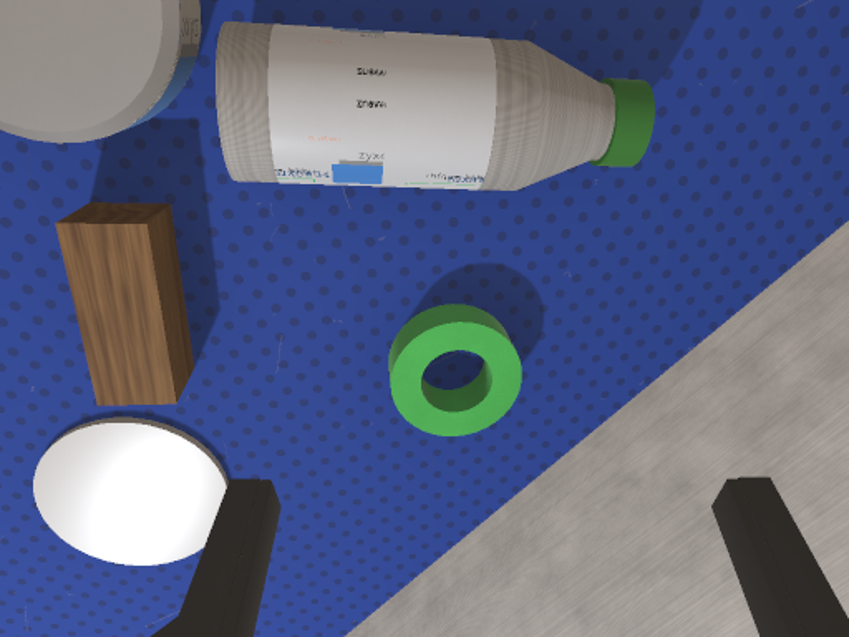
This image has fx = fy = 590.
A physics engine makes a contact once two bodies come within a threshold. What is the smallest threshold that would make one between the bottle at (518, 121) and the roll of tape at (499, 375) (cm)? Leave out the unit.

5.8

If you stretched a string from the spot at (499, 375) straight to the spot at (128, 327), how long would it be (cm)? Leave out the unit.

15.2

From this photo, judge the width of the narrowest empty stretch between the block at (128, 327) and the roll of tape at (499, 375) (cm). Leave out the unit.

8.7

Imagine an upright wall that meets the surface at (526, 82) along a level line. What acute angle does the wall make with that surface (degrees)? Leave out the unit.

58

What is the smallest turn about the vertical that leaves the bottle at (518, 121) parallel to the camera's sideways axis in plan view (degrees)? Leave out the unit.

3

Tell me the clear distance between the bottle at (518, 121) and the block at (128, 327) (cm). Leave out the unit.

3.6

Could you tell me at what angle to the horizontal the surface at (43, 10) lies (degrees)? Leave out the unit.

0

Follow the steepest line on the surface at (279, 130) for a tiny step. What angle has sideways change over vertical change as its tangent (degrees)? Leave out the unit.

80

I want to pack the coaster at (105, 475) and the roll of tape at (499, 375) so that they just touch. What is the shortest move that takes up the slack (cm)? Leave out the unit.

9.5

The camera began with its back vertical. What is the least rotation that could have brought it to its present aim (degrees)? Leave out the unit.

64

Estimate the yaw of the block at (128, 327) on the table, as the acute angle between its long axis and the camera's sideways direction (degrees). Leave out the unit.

88

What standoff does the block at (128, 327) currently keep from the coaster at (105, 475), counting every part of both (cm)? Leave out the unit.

2.6

